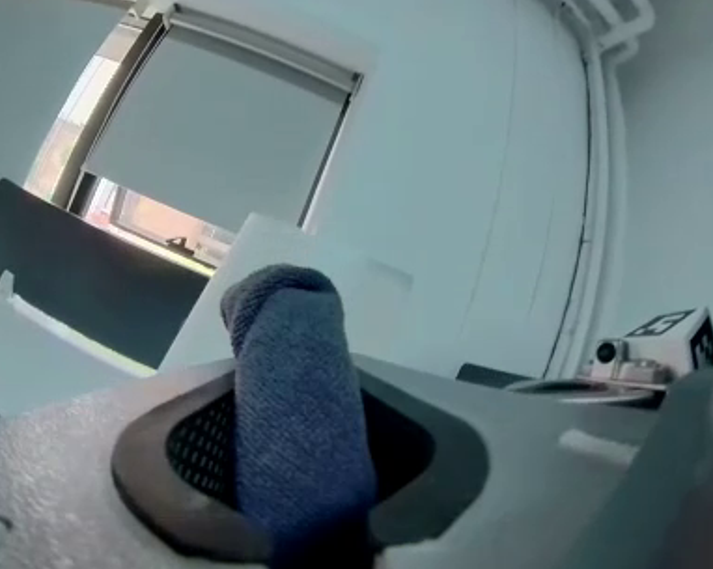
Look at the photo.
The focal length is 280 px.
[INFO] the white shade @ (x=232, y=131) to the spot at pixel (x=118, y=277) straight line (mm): 538
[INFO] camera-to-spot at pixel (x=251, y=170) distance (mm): 747
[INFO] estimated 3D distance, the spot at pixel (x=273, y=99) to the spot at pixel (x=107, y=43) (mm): 663
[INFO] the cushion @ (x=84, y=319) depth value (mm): Not in view
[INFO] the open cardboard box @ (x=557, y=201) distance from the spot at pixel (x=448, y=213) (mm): No open cardboard box in view
